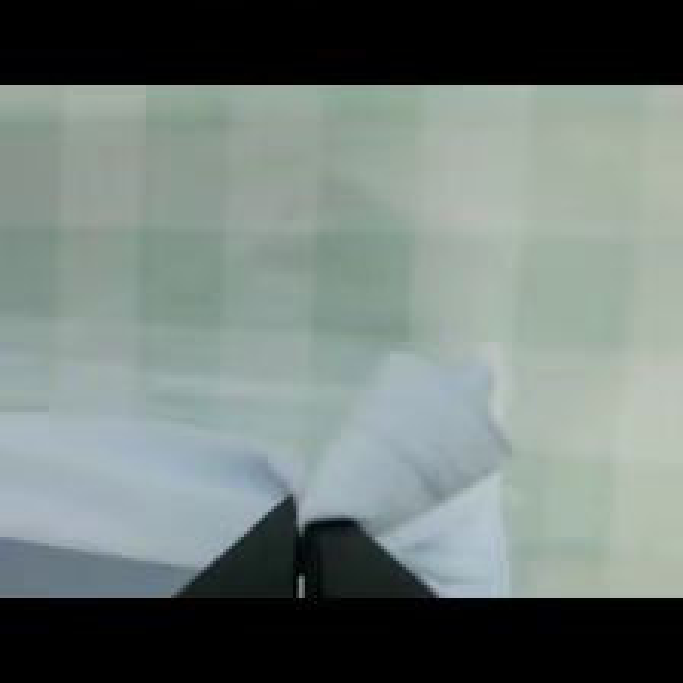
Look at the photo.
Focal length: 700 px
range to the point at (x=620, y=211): 0.26 m
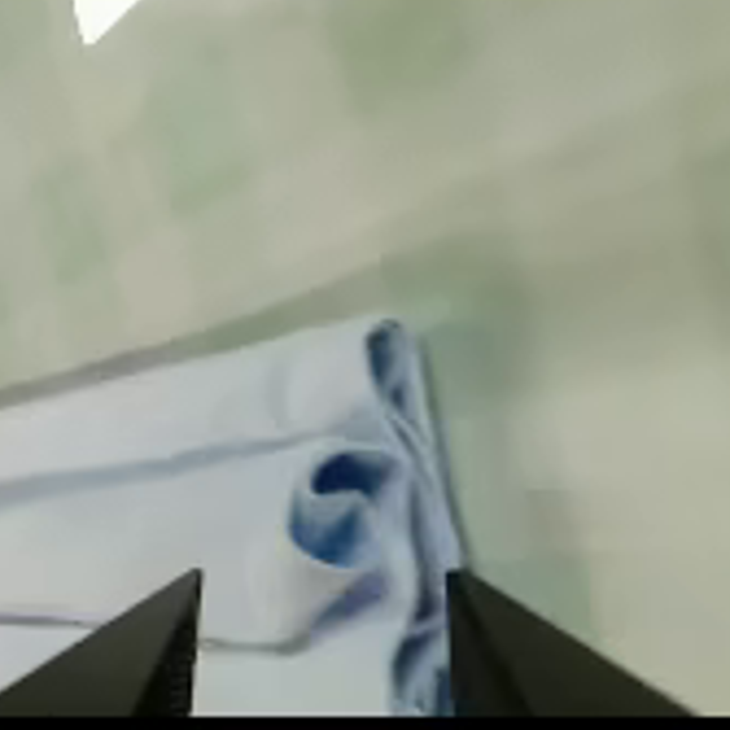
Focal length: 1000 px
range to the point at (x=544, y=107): 0.23 m
